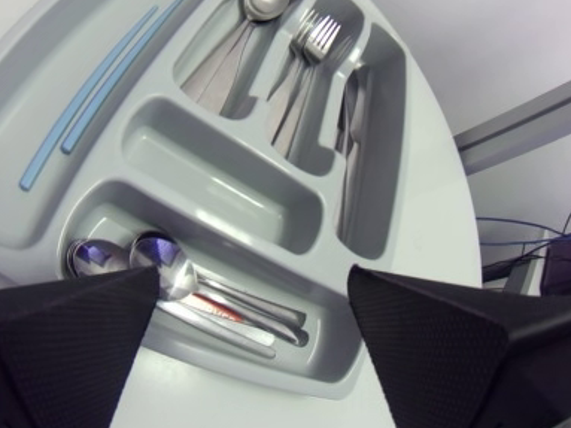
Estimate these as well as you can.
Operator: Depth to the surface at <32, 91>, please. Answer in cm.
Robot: 15.4 centimetres or so.
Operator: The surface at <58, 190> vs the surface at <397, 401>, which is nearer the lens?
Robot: That would be the surface at <397, 401>.
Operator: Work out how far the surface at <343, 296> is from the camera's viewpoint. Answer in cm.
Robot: About 21.0 centimetres from the camera.
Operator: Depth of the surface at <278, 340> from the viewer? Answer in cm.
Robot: Roughly 21.4 centimetres.
